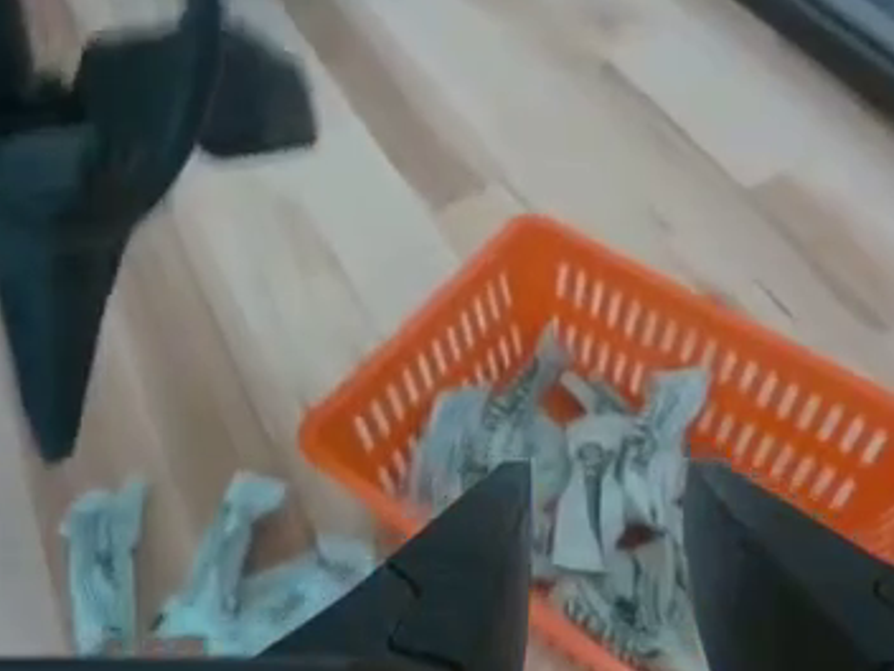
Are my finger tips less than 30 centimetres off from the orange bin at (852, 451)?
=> yes
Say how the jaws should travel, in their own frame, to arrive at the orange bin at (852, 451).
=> right: 8.6 centimetres, down: 6.1 centimetres and forward: 12.8 centimetres
